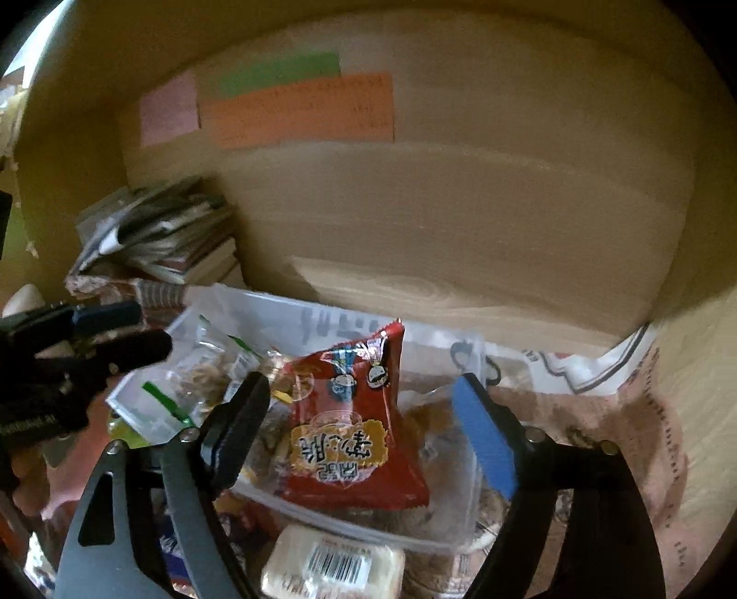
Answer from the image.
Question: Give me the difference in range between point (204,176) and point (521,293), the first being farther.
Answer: 40 mm

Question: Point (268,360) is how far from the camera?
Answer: 247 mm

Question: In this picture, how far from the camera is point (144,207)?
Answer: 221 mm

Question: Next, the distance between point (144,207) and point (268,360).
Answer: 211 mm

